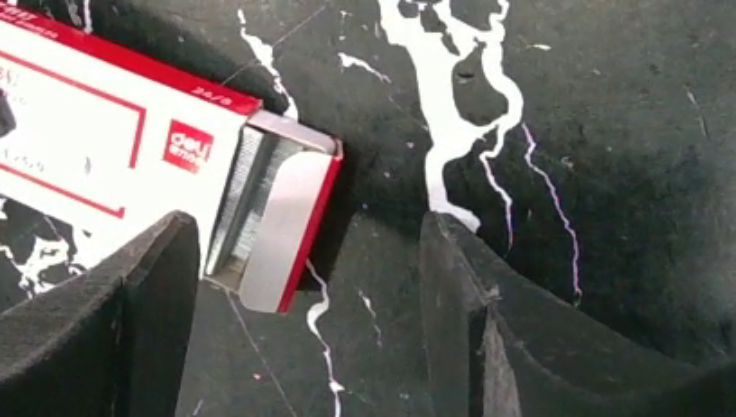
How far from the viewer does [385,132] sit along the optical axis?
0.505ft

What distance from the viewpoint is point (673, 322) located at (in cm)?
14.1

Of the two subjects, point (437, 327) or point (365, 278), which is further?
point (365, 278)

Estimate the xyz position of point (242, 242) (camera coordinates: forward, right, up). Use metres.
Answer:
(0.164, -0.026, -0.007)

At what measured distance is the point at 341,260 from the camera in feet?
0.55

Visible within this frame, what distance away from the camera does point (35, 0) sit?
0.601ft

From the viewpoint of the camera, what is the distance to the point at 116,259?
119 mm

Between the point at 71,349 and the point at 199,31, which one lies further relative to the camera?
the point at 199,31

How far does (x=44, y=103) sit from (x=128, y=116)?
2.0cm

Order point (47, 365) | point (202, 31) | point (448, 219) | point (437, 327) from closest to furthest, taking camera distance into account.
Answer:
point (47, 365), point (437, 327), point (448, 219), point (202, 31)

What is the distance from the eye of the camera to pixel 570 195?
142mm

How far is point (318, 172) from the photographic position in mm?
155

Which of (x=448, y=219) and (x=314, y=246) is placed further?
(x=314, y=246)

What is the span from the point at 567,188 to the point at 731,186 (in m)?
0.03

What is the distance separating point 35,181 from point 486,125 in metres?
0.10

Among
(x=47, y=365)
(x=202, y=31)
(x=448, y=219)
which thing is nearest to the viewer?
(x=47, y=365)

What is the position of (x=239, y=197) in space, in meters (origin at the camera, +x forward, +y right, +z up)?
(0.159, -0.026, 0.002)

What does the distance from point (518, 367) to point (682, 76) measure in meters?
0.07

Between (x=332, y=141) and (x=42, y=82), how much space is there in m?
0.06

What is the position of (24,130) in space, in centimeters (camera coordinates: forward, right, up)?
(16.5, -7.4, 1.7)

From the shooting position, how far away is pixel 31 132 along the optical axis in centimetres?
16.5

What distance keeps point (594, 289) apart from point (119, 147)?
9.8 cm

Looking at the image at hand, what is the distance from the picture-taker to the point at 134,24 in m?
0.17
